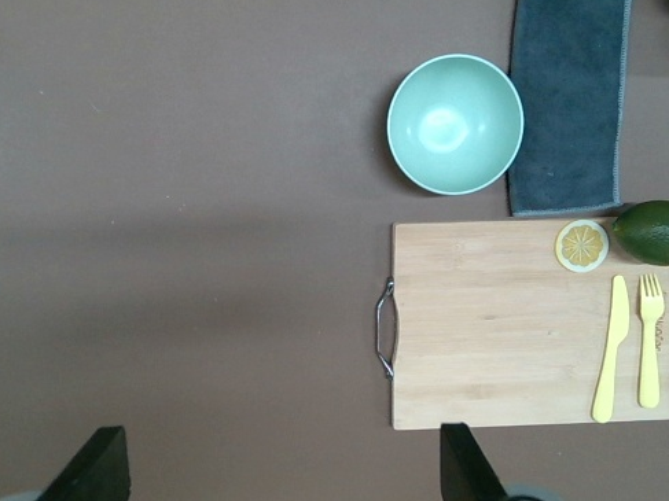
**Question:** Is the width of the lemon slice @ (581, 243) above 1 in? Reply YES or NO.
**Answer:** YES

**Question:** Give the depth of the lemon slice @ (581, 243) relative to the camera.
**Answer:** 571 mm

